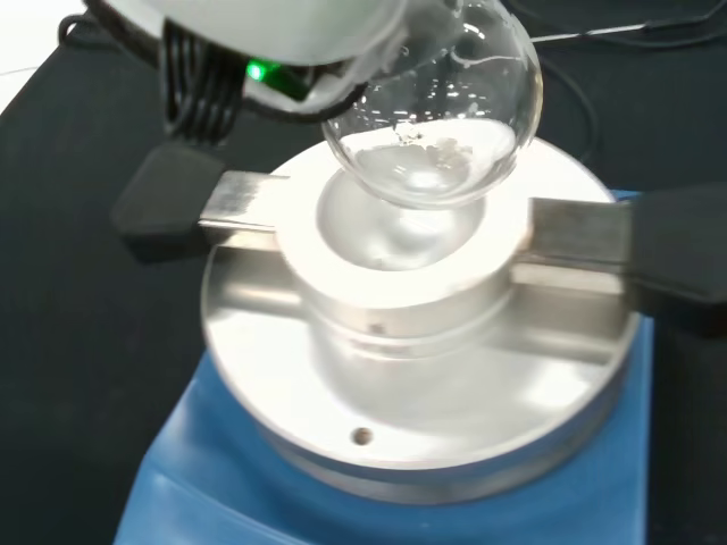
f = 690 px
<question>Find a metal block and give the pixel.</question>
<answer>(415,328)</answer>
<question>So how far away from us is the surface at (558,176) in this picture?</question>
<answer>~242 mm</answer>
<question>distance from camera to the surface at (148,82)?</question>
<answer>~472 mm</answer>
<question>Where in the image can you see the flask?</question>
<answer>(439,108)</answer>
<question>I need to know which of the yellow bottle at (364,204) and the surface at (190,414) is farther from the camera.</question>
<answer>I can't answer that: there isn't a yellow bottle in the photo.</answer>
